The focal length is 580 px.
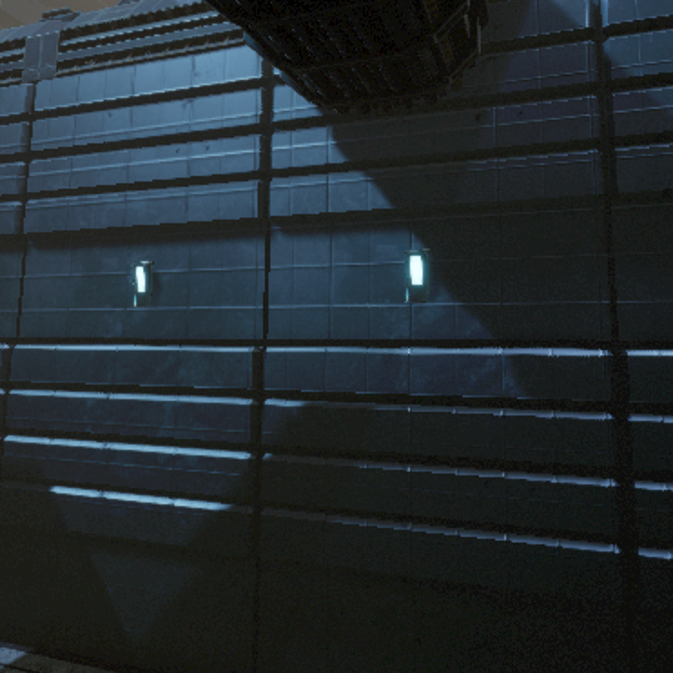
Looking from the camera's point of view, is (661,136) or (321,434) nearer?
(661,136)

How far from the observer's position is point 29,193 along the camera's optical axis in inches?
505

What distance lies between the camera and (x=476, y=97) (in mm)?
9456

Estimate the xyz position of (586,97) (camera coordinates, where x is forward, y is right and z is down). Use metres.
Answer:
(8.87, 4.07, -3.91)

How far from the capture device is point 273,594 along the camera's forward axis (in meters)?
10.8

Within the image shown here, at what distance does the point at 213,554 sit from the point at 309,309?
15.7 feet

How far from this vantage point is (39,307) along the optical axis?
12872mm

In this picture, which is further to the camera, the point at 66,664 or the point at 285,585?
the point at 66,664

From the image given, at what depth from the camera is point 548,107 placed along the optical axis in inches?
356

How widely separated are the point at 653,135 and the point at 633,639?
7.55m

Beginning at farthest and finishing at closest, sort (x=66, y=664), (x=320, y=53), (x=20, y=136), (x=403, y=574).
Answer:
(x=20, y=136)
(x=66, y=664)
(x=403, y=574)
(x=320, y=53)

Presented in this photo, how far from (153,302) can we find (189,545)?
4610mm

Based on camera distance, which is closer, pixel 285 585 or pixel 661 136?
pixel 661 136

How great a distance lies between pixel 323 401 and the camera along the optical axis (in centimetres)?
1041

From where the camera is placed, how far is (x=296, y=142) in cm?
1059

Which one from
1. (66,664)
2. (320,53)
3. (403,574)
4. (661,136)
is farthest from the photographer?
(66,664)

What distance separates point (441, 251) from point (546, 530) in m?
4.64

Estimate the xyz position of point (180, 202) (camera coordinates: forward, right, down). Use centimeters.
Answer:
(1145, -311, -273)

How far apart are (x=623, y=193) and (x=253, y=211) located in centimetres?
644

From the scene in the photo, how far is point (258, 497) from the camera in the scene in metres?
11.0

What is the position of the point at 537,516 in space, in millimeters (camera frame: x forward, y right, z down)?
(9094, 3057, 2647)

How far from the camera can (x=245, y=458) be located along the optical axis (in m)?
10.8

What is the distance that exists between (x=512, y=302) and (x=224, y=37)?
833 cm
